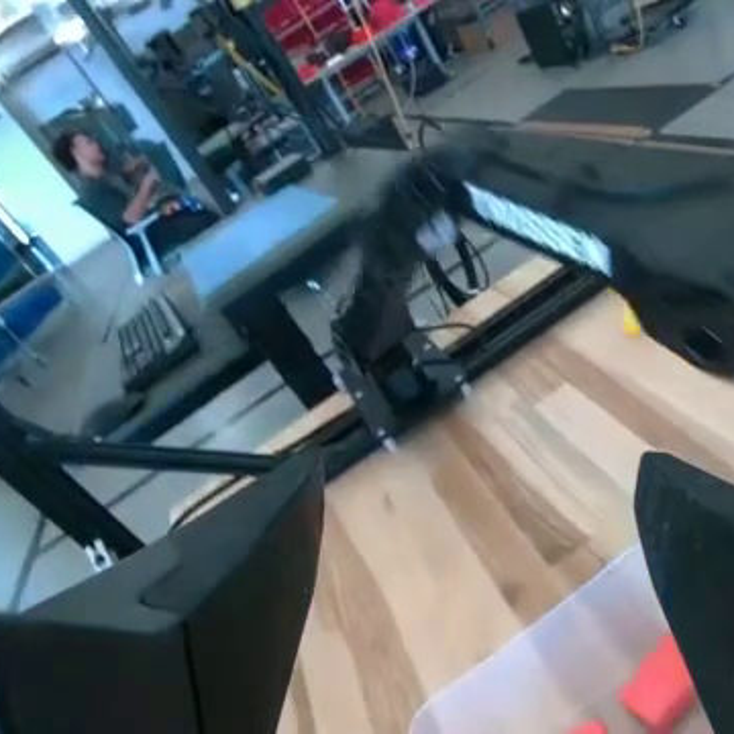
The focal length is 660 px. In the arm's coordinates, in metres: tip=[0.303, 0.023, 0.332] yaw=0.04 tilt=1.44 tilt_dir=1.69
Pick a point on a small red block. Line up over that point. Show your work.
Small red block: at (653, 694)
Going straight down, the gripper lands: below the image
Error right in the image ≈ -0.041 m
Error up in the image ≈ 0.160 m
Image right, in the arm's axes = (cos(yaw), sin(yaw)) = (cos(0.04), sin(0.04)) = (0.999, 0.040)
Image up, in the arm's axes = (-sin(yaw), cos(yaw)) = (-0.040, 0.999)
Move = error right × image right + error up × image up = -0.041 × (0.999, 0.040) + 0.160 × (-0.040, 0.999) = (-0.047, 0.158) m
Goal = tip + move = (0.303, 0.023) + (-0.047, 0.158) = (0.256, 0.181) m
Length of the move = √((-0.047)² + 0.158²) = 0.165 m
Lined up before moving (within 0.02 m)? 0.165 ≥ 0.02, so no
